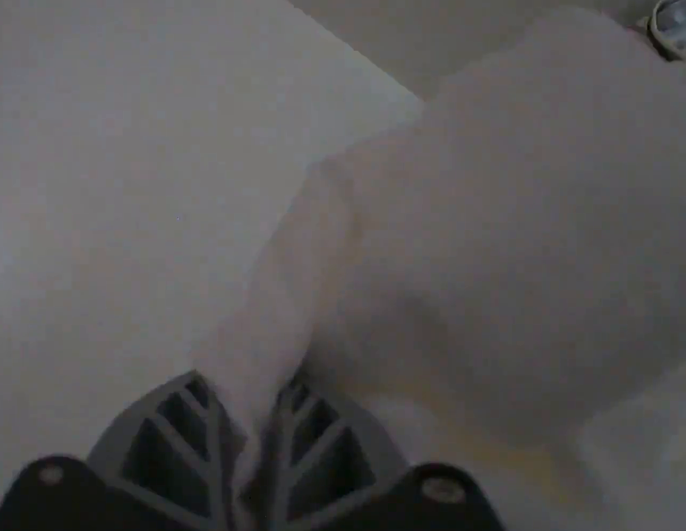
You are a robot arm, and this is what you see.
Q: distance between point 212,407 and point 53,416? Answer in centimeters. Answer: 36.6 centimeters
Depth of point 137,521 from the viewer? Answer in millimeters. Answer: 68 millimeters
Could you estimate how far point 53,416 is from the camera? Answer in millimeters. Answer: 393 millimeters
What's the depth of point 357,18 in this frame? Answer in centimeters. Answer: 65.3 centimeters
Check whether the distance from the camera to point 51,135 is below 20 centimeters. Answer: No
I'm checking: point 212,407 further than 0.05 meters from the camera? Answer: Yes
